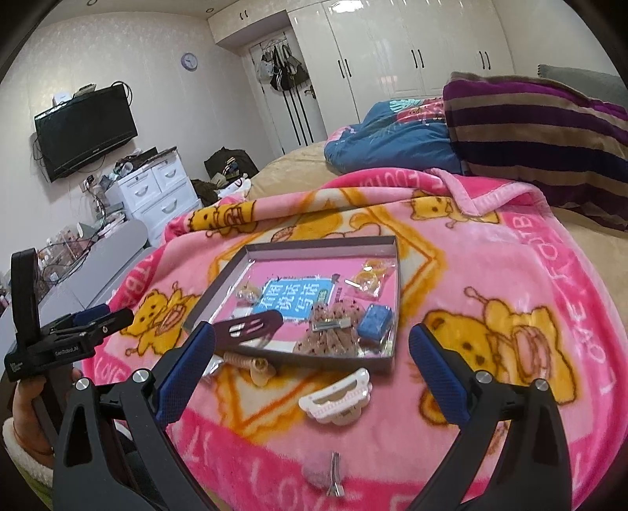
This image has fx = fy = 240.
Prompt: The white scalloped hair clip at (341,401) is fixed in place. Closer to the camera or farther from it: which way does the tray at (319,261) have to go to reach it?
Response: closer

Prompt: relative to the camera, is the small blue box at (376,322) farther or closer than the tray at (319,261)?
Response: closer

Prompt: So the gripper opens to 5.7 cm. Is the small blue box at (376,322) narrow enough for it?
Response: yes

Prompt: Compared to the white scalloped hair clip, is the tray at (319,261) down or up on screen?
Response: up

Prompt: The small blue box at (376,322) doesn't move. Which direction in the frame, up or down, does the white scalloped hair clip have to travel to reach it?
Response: up

